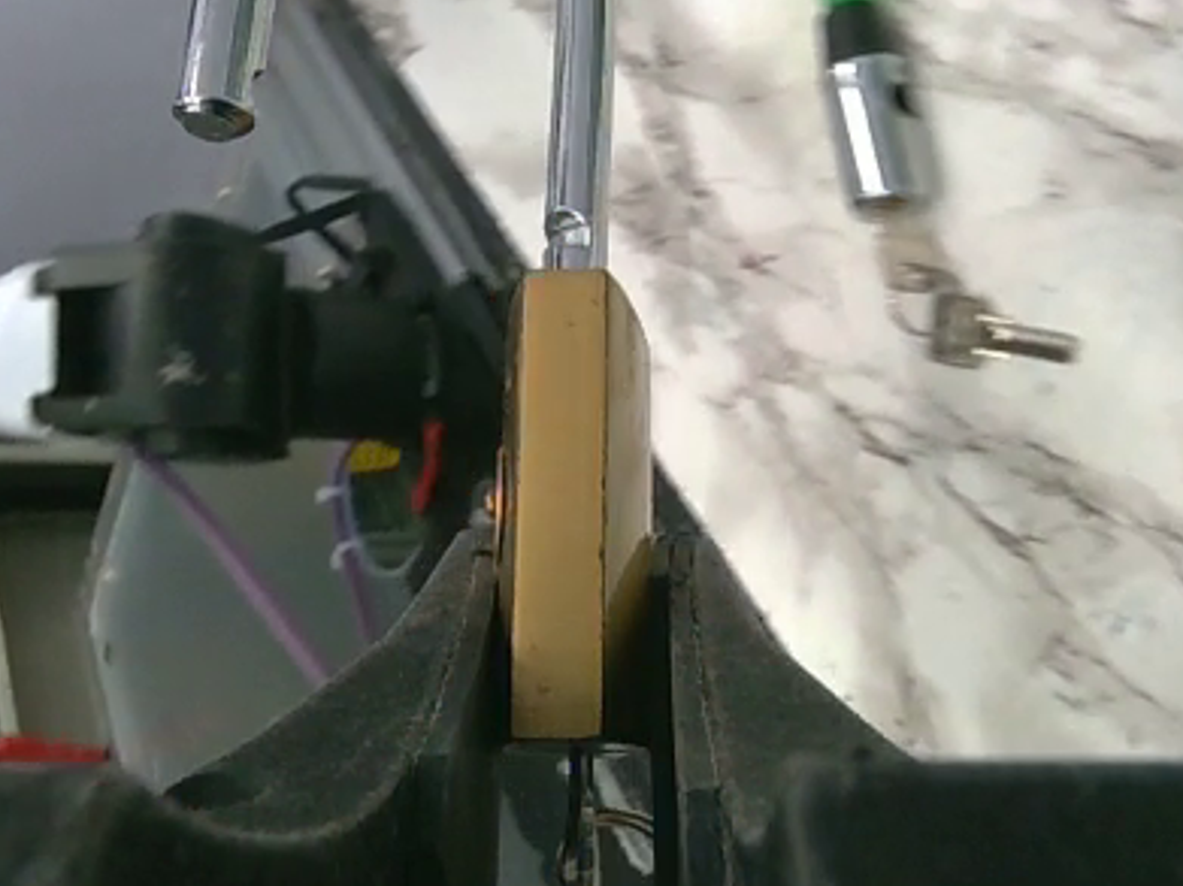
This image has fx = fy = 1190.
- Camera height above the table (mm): 251
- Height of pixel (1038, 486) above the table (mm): 0
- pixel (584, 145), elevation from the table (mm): 178
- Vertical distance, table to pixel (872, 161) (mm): 19
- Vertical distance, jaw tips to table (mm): 161
